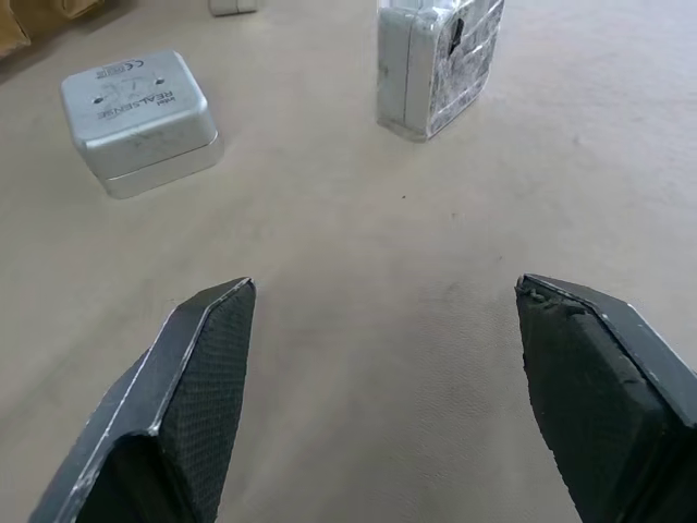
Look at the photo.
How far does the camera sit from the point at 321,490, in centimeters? 9.0cm from the camera.
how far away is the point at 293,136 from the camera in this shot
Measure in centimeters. Maybe 16.1cm.
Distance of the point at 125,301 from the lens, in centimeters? 12.0cm or so.
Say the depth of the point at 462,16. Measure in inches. I'd estimate 5.3in.
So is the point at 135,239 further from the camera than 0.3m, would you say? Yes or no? No.
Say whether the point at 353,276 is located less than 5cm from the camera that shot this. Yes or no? No.
